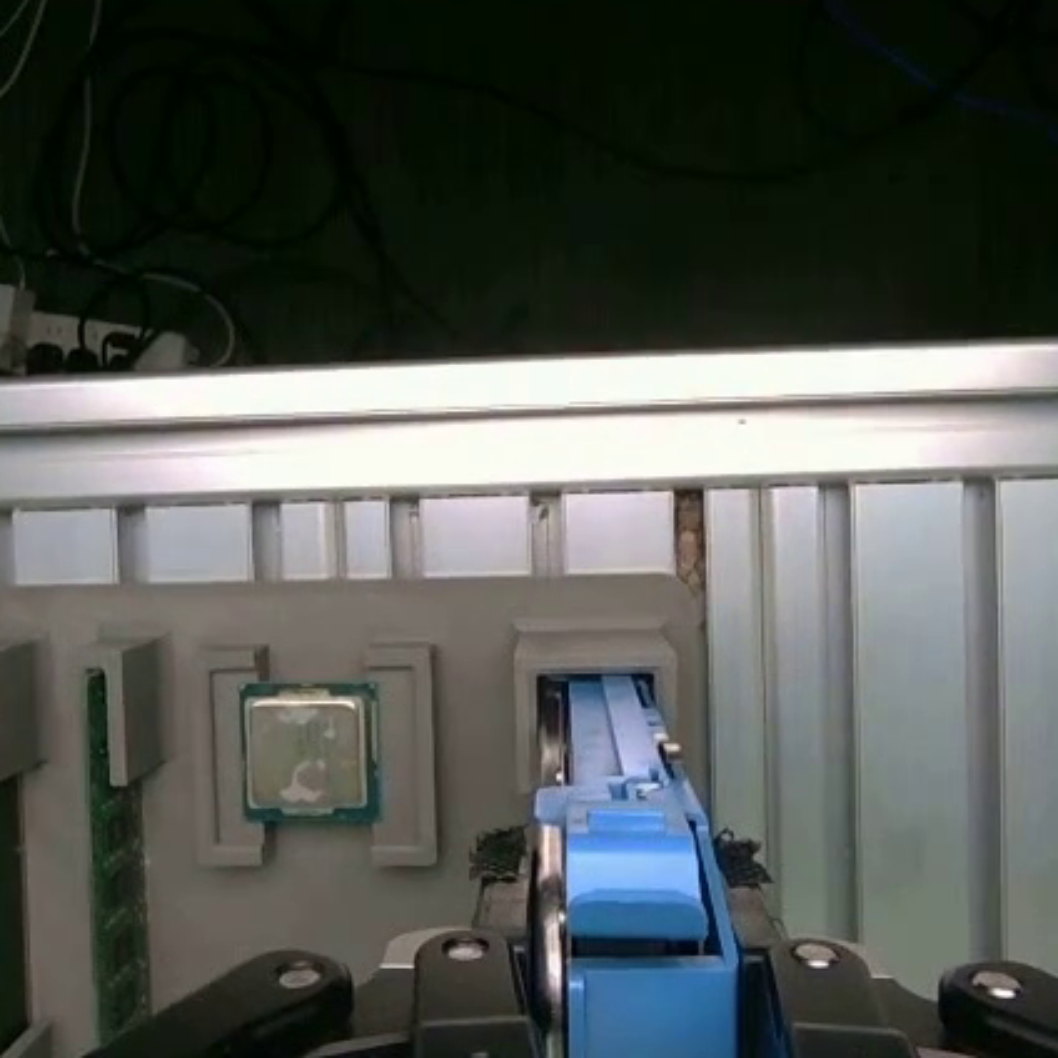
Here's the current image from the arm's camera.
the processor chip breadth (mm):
36
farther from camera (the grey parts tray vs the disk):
grey parts tray
